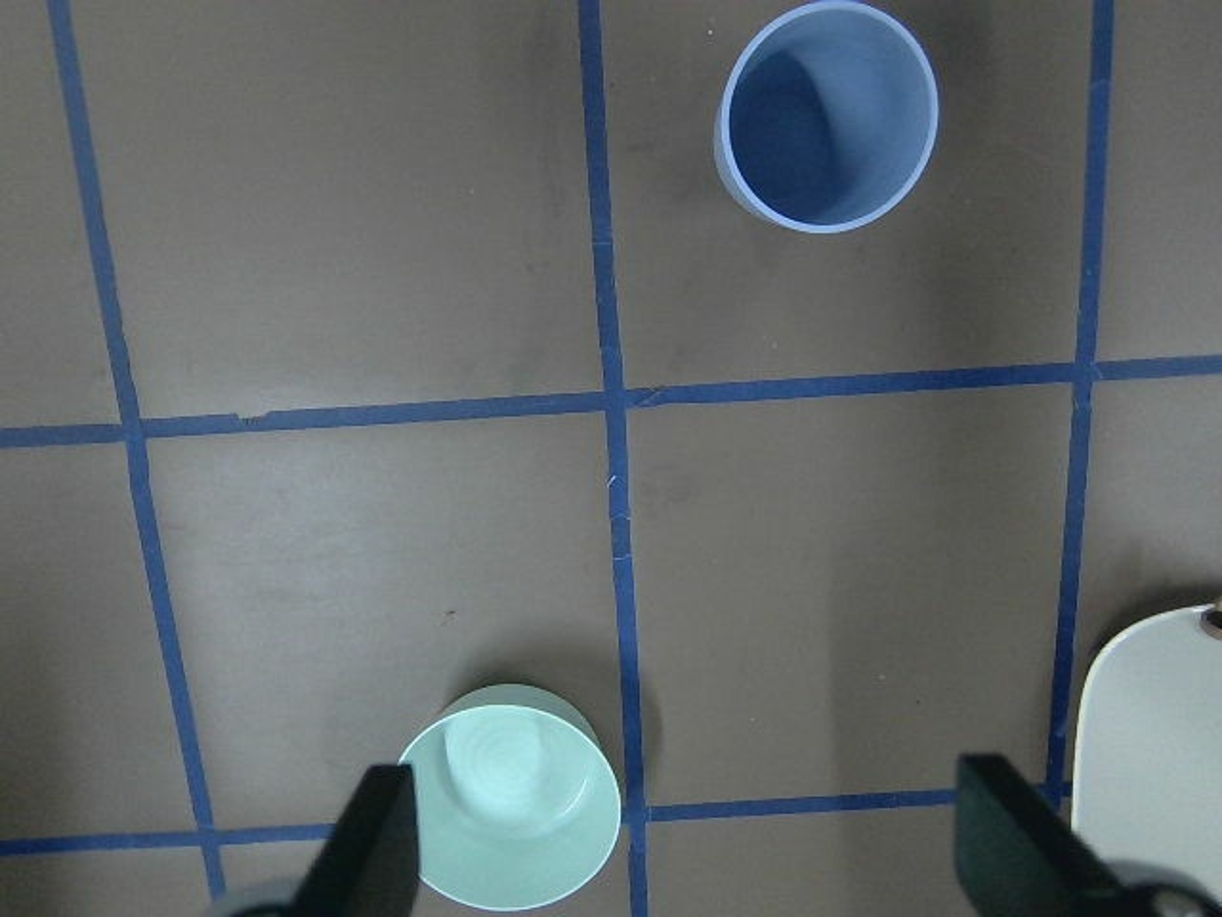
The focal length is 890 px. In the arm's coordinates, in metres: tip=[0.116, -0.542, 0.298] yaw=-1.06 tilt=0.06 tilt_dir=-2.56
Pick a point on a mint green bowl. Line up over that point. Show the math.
Mint green bowl: at (516, 778)
Going straight down, the gripper lands at: (636, 472)
Error right in the picture ≈ -0.070 m
Error up in the picture ≈ -0.173 m
Picture right, in the arm's axes = (cos(yaw), sin(yaw)) = (cos(-1.06), sin(-1.06)) = (0.489, -0.872)
Picture up, in the arm's axes = (-sin(yaw), cos(yaw)) = (0.872, 0.489)
Move = error right * picture right + error up * picture up = -0.070 * (0.489, -0.872) + (-0.173) * (0.872, 0.489) = (-0.185, -0.024) m
Goal = tip + move = (0.116, -0.542) + (-0.185, -0.024) = (-0.069, -0.566) m
Distance to move = sqrt((-0.185)^2 + (-0.024)^2) = 0.187 m
Lined up before moving (within 0.02 m)? 0.187 >= 0.02, so no
